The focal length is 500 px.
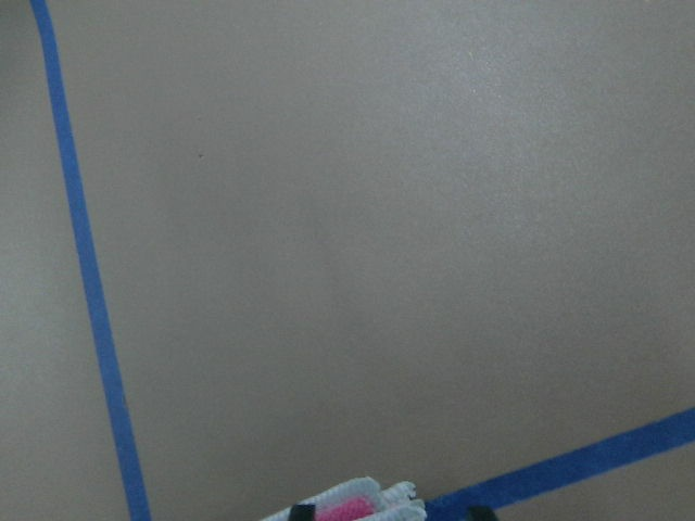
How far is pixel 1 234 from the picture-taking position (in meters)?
0.278

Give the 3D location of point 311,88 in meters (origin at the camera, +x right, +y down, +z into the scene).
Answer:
(-0.018, -0.084, 0.247)

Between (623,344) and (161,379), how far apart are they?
19.5cm

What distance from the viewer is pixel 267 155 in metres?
0.245

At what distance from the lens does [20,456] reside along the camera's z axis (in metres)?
0.241

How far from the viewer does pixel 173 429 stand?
0.223 meters

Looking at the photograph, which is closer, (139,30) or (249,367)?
(249,367)

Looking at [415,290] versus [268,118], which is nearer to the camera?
[415,290]

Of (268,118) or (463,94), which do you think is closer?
(463,94)

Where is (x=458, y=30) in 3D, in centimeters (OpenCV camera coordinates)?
(5.2, -10.6, 23.3)

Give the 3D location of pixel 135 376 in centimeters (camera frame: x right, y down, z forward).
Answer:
(-10.0, 5.5, 23.5)

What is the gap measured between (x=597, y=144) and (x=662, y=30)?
0.057 meters

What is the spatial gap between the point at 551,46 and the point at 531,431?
0.162 metres

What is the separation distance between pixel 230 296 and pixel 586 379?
0.499 ft

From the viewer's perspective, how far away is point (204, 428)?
0.219 m

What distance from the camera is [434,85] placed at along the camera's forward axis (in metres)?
0.230

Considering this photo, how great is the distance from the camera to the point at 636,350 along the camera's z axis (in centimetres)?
18.3

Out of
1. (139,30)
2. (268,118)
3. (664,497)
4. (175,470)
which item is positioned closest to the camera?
(664,497)

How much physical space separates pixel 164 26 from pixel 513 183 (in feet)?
0.700

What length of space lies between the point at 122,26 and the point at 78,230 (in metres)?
0.125

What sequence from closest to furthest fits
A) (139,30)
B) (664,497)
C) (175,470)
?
(664,497), (175,470), (139,30)

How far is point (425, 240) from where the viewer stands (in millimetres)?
214

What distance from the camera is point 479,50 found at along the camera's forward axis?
0.228 meters
